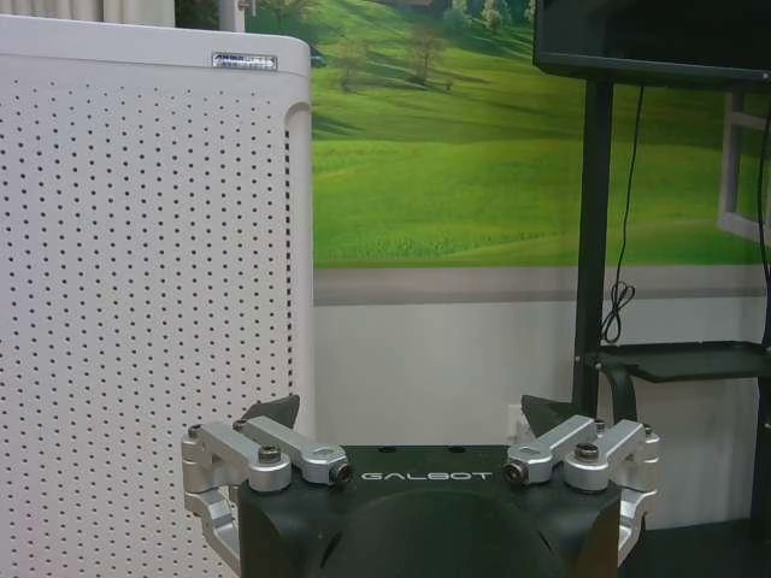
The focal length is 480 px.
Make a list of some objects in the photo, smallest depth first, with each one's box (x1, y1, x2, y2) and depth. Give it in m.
1. white perforated metal panel: [0, 17, 313, 578]; 0.533 m
2. black flat screen tv: [534, 0, 771, 92]; 0.893 m
3. black tv stand: [572, 81, 771, 541]; 1.001 m
4. green landscape mural: [247, 0, 758, 267]; 1.097 m
5. black power cable: [601, 85, 645, 344]; 1.178 m

